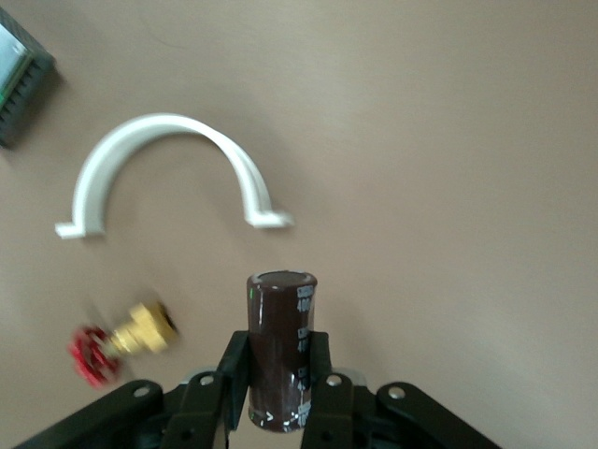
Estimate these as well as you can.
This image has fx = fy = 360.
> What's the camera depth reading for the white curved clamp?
30.5 cm
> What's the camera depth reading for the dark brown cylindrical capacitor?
14.3 cm
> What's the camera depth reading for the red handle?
29.2 cm
